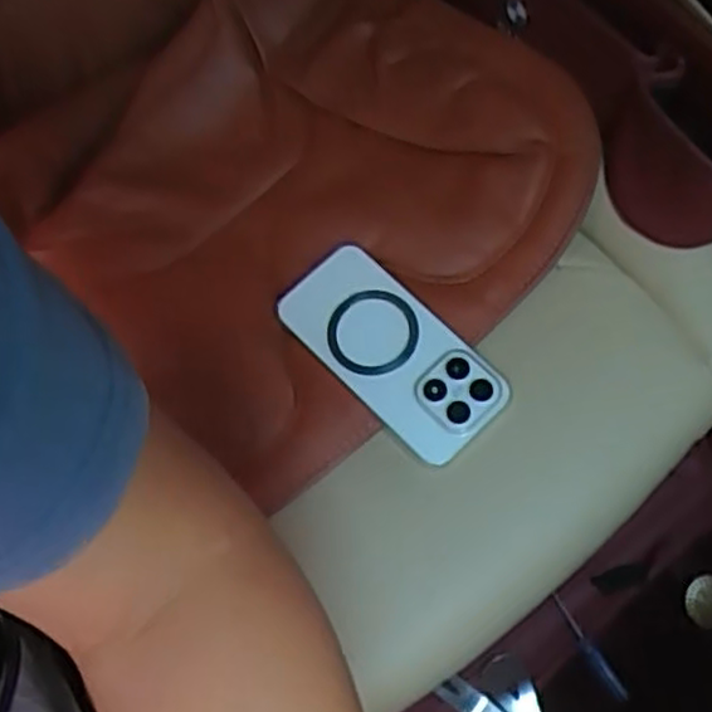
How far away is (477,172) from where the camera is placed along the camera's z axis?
1.960 feet

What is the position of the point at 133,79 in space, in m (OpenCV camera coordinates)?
(-0.174, -0.216, 0.675)

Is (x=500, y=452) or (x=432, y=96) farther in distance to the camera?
(x=432, y=96)

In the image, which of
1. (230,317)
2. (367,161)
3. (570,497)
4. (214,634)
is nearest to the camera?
(214,634)

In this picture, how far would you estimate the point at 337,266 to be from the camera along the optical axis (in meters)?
0.567

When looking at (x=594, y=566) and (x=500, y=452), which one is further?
(x=594, y=566)

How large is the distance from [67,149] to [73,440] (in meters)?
0.488

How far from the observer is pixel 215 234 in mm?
632

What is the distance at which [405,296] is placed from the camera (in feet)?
1.816

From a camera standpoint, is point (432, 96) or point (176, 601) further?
point (432, 96)

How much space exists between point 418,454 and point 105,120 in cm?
37.1

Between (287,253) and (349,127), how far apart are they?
4.52 inches

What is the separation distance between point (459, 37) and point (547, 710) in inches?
20.34

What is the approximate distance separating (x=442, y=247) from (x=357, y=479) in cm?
17.1

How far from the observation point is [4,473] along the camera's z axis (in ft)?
0.754

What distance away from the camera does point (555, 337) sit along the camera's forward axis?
534 millimetres

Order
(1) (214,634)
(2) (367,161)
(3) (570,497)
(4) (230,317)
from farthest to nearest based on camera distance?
(2) (367,161), (4) (230,317), (3) (570,497), (1) (214,634)

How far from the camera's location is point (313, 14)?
26.51 inches

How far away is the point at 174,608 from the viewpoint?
0.273 m

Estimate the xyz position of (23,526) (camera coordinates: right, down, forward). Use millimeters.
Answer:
(-90, 46, 236)

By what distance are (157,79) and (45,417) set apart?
1.635ft

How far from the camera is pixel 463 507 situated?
503 millimetres

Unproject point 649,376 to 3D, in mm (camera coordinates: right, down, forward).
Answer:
(181, 13, 518)
